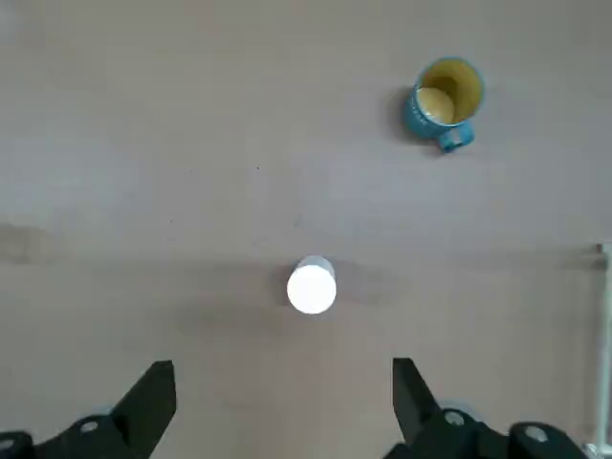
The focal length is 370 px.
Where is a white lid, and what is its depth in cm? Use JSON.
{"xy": [319, 296], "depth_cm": 43.0}
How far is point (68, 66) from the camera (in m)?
0.566
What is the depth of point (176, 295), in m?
0.572
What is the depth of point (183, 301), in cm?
57.2
